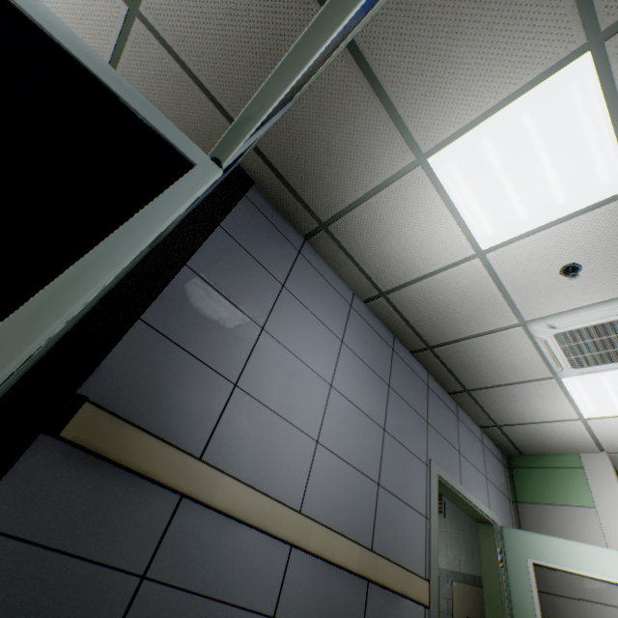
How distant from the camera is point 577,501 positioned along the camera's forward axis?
421 cm

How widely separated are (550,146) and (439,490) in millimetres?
3577

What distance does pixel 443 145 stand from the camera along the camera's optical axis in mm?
2201

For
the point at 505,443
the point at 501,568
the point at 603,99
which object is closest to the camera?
the point at 603,99

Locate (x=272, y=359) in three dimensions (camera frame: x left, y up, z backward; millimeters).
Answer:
(268, -376, -2291)

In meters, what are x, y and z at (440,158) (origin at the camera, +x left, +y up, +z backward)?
(-0.96, 1.10, -2.26)

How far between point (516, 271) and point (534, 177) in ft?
2.79

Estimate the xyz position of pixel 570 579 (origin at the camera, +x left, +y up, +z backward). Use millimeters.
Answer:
(-3228, -3347, -3818)

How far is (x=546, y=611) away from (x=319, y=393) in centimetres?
432

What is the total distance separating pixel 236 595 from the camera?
1.60m

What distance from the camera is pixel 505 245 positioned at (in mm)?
2598

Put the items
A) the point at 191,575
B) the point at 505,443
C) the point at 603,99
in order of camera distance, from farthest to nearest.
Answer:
the point at 505,443
the point at 603,99
the point at 191,575

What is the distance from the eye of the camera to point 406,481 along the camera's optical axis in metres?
2.96

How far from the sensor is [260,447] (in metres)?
1.98

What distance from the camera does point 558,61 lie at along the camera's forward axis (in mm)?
1757

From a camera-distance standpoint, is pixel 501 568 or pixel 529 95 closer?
pixel 529 95

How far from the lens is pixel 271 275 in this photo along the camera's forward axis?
102 inches

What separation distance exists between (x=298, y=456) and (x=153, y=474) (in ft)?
3.29

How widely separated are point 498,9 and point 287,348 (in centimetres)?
239

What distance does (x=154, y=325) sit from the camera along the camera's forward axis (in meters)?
1.76

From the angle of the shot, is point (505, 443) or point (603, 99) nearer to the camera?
point (603, 99)

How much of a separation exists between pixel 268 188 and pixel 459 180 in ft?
5.15

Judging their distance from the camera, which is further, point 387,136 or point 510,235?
point 510,235
